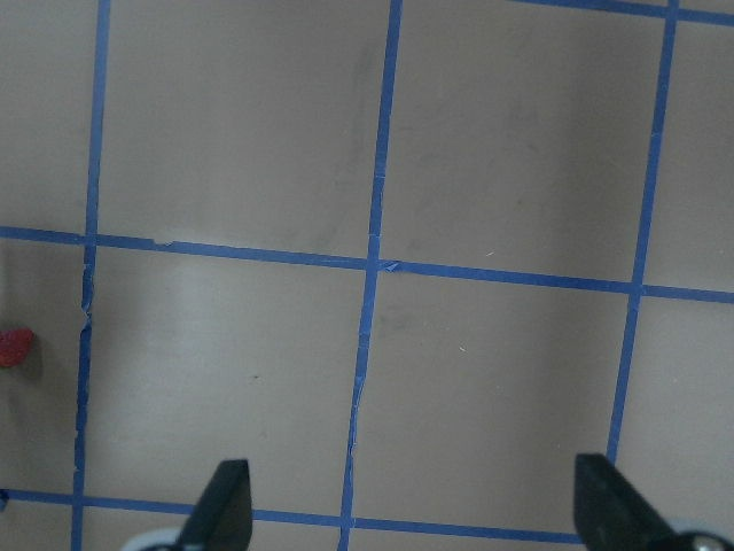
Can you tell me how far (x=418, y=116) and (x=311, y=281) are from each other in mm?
169

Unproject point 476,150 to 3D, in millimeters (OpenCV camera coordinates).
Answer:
(93, -109, 459)

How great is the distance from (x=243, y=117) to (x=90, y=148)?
0.13 meters

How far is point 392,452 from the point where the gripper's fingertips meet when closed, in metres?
0.34

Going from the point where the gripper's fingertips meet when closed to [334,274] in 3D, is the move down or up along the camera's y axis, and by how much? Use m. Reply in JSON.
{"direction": "up", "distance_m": 0.060}

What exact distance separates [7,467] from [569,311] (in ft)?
1.71

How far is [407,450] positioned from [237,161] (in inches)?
11.68

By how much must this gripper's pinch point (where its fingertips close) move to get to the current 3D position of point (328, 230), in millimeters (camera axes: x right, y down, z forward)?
(-47, -99, 302)

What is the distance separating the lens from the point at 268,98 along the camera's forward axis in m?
0.45

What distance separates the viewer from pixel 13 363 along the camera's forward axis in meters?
0.45

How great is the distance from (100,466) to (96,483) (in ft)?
0.05

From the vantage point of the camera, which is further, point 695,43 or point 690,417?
point 690,417

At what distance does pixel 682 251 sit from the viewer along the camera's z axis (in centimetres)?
47.1

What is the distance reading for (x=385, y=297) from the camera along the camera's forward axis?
1.539 ft

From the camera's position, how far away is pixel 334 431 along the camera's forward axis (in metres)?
0.48

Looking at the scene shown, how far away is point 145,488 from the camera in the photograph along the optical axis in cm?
48.0

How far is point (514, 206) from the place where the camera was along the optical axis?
0.46 metres

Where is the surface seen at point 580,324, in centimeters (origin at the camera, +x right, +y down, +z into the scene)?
(19.0, 4.2, 47.5)

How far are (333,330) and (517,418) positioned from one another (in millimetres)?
186

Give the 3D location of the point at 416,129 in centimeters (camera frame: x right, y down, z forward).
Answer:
(4.1, -12.7, 45.6)

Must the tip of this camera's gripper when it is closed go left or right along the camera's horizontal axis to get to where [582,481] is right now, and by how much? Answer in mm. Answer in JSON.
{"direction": "right", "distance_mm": 44}

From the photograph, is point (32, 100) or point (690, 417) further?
point (690, 417)

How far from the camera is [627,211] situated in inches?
18.36

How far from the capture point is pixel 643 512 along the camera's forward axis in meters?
0.11
